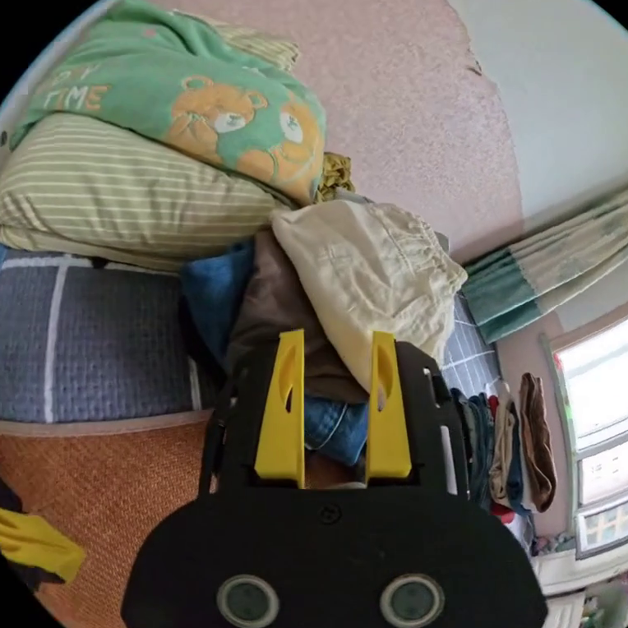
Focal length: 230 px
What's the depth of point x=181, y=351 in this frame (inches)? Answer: It's 12.2 inches away.
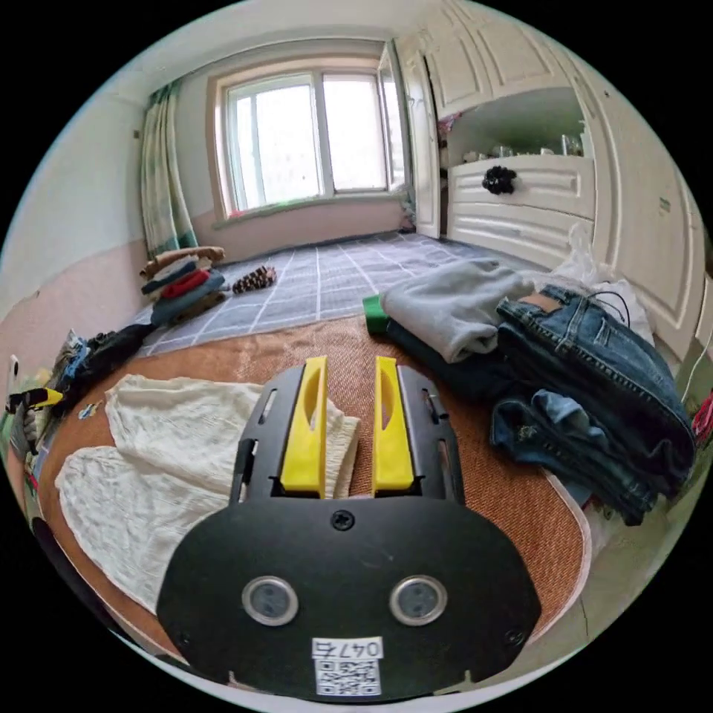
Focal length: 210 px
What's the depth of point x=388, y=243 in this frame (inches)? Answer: It's 85.0 inches away.
